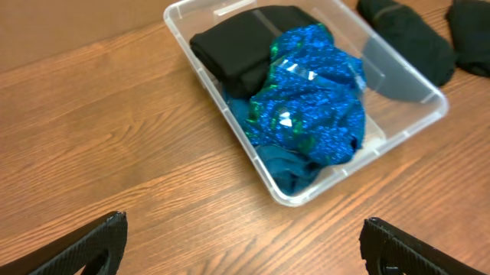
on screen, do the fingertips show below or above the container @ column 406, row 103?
Below
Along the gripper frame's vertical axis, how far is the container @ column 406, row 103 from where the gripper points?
48 mm down
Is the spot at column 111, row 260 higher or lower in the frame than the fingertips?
Lower
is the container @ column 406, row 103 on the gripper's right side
Yes
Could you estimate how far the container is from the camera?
Around 383 mm
